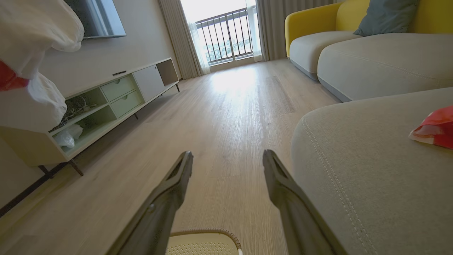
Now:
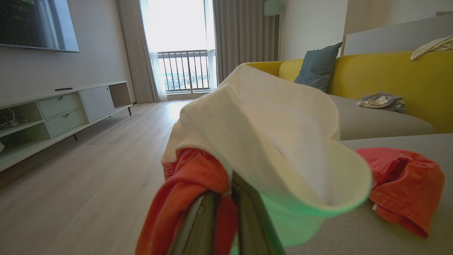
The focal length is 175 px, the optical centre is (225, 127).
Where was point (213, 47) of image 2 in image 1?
[253, 3]
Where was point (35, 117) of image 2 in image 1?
[101, 101]
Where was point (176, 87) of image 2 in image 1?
[217, 57]
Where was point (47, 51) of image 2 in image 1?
[100, 39]
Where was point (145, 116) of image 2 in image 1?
[192, 90]
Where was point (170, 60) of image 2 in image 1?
[209, 28]
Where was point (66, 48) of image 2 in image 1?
[114, 33]
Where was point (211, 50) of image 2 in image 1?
[251, 7]
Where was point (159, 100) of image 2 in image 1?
[202, 73]
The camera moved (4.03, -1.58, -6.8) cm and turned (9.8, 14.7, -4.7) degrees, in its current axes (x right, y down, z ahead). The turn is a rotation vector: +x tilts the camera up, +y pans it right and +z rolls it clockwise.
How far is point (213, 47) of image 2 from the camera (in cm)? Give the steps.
Same point in image 1: (253, 3)
Lens distortion: small
With the camera's turn undone = (253, 3) rotated by (-9.8, -14.7, 4.7) degrees = (215, 45)
Disparity in x = 215 - 213 = 2 px, too small to triangulate
Depth ≈ 331.3 cm
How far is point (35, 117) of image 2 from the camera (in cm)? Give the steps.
Same point in image 1: (101, 101)
Lens distortion: too large to triangulate
Depth ≈ 115.6 cm
